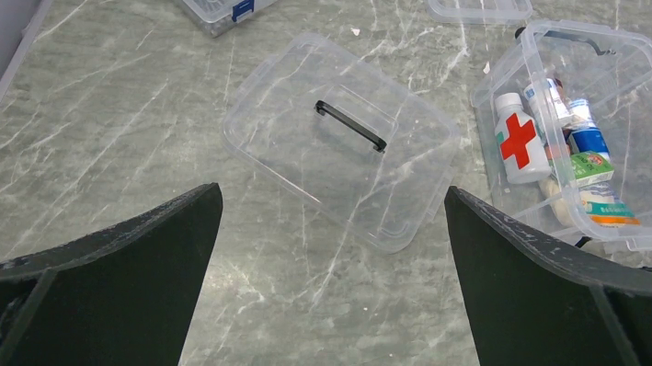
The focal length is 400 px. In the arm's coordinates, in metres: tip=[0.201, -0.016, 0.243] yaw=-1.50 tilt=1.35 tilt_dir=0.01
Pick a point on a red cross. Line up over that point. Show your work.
Red cross: pixel (520, 133)
Where the gripper would land: (276, 278)
Offset right in the image ≈ 0.235 m
Offset up in the image ≈ 0.148 m
Image right, in the arm's axes = (cos(yaw), sin(yaw)) = (cos(-1.50), sin(-1.50)) = (0.071, -0.997)
Image up, in the arm's axes = (-sin(yaw), cos(yaw)) = (0.997, 0.071)
Move = offset right * image right + offset up * image up = 0.235 * (0.071, -0.997) + 0.148 * (0.997, 0.071) = (0.164, -0.224) m
Goal = tip + move = (0.201, -0.016) + (0.164, -0.224) = (0.365, -0.240) m
Length of the move = sqrt(0.164^2 + (-0.224)^2) = 0.278 m
Lined up before the move (within 0.02 m)? 0.278 >= 0.02, so no
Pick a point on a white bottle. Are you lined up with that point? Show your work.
White bottle: pixel (526, 165)
Where the gripper would land: (276, 278)
Offset right in the image ≈ 0.235 m
Offset up in the image ≈ 0.112 m
Image right, in the arm's axes = (cos(yaw), sin(yaw)) = (cos(-1.50), sin(-1.50)) = (0.071, -0.997)
Image up, in the arm's axes = (-sin(yaw), cos(yaw)) = (0.997, 0.071)
Move = offset right * image right + offset up * image up = 0.235 * (0.071, -0.997) + 0.112 * (0.997, 0.071) = (0.128, -0.226) m
Goal = tip + move = (0.201, -0.016) + (0.128, -0.226) = (0.329, -0.242) m
Length of the move = sqrt(0.128^2 + (-0.226)^2) = 0.260 m
Lined up (within 0.02 m)? 0.260 >= 0.02, so no
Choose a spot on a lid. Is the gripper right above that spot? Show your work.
Lid: pixel (508, 99)
Where the gripper would land: (276, 278)
Offset right in the image ≈ 0.241 m
Offset up in the image ≈ 0.200 m
Image right, in the arm's axes = (cos(yaw), sin(yaw)) = (cos(-1.50), sin(-1.50)) = (0.071, -0.997)
Image up, in the arm's axes = (-sin(yaw), cos(yaw)) = (0.997, 0.071)
Move = offset right * image right + offset up * image up = 0.241 * (0.071, -0.997) + 0.200 * (0.997, 0.071) = (0.217, -0.226) m
Goal = tip + move = (0.201, -0.016) + (0.217, -0.226) = (0.418, -0.242) m
Length of the move = sqrt(0.217^2 + (-0.226)^2) = 0.313 m
Lined up (within 0.02 m)? 0.313 >= 0.02, so no
